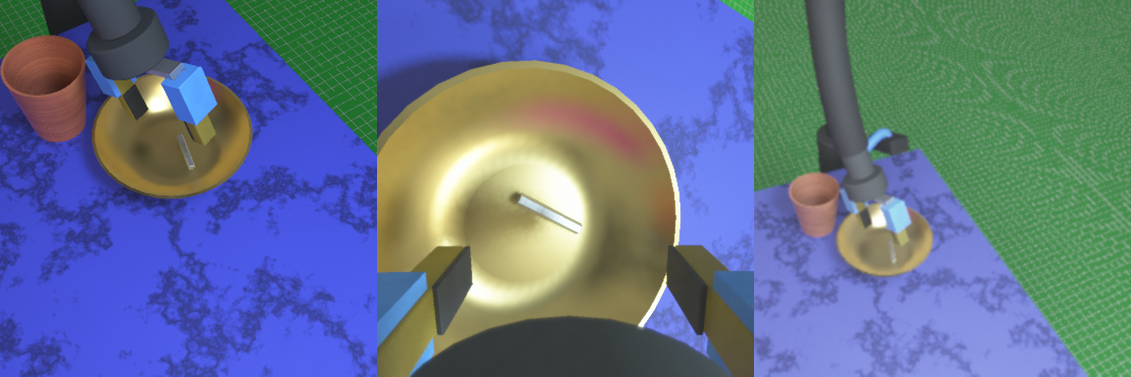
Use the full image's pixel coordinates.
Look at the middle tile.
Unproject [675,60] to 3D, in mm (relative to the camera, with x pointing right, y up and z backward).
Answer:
(74, 86, -208)

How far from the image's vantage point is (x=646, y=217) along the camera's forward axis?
185 mm

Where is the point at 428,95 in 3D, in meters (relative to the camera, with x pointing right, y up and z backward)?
(-0.053, 0.036, -0.120)

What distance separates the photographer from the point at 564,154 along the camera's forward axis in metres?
0.18

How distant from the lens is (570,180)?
18.5cm

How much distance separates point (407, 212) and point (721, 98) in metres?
0.22

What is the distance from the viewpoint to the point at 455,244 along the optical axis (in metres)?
0.16

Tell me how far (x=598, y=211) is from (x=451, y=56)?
0.12 m

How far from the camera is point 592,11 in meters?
0.18

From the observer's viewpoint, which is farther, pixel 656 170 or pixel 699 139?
pixel 699 139

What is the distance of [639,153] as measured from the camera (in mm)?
173

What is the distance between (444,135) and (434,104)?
0.02m

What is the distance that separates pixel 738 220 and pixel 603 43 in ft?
0.57

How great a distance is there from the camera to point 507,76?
0.441 ft

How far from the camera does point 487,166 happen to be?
0.541ft

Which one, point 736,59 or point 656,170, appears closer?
point 656,170
